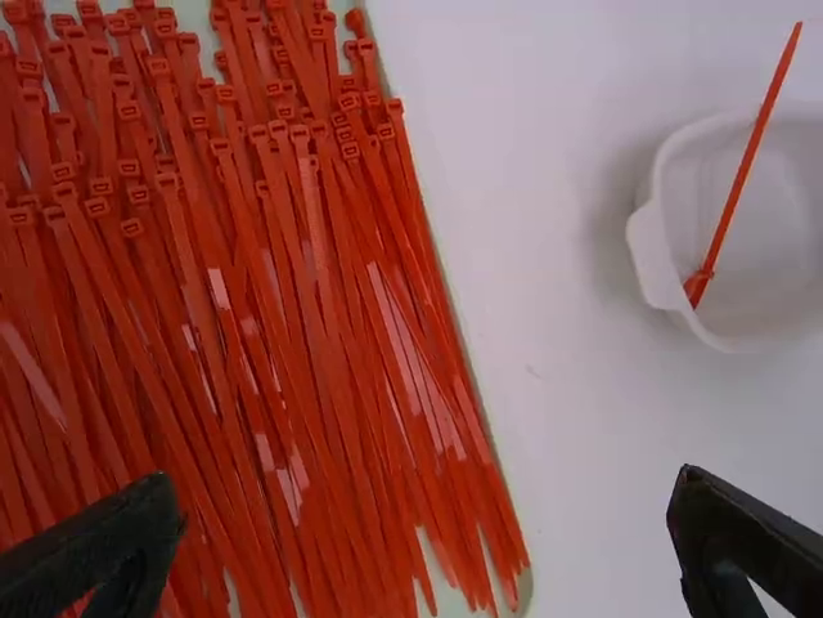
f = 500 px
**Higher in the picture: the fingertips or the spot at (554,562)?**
the fingertips

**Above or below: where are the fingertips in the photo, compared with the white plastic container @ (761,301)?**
below

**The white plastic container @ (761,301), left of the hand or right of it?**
right

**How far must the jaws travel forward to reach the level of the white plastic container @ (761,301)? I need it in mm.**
approx. 252 mm

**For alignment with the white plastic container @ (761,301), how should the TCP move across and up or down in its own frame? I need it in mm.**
241 mm to the right and 76 mm down

